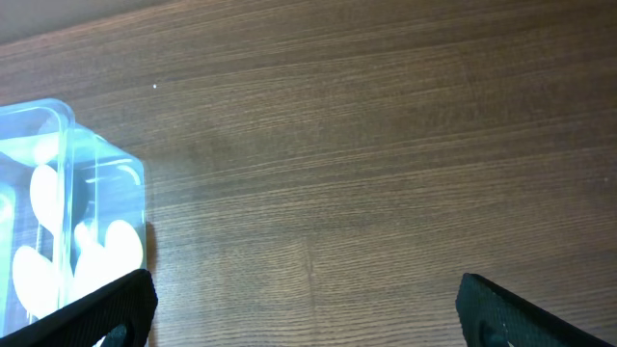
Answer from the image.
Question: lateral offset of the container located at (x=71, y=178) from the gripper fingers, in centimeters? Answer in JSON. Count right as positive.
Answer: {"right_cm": -21.7}

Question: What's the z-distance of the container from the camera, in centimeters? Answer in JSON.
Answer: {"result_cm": 28.6}

